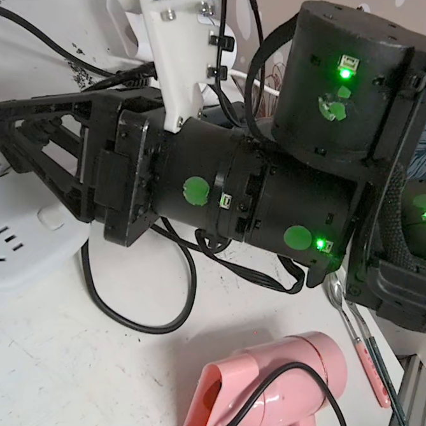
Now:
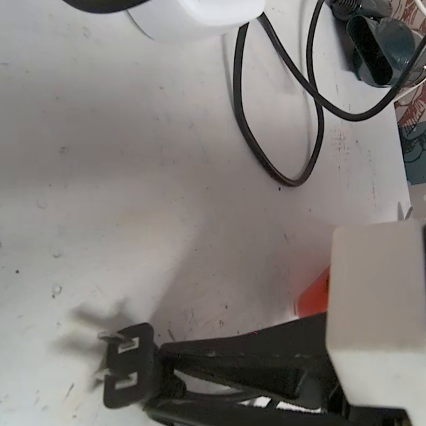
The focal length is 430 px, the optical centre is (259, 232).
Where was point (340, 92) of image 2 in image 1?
hidden
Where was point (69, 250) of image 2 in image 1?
out of view
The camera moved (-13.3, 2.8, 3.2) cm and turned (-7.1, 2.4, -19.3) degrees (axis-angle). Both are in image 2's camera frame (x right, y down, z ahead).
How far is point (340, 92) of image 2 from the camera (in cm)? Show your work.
Same point in image 1: hidden, so can't triangulate
Depth by eye: about 42.6 cm
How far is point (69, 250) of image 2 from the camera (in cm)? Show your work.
Same point in image 1: out of view, so can't triangulate
Depth by eye: about 15.8 cm
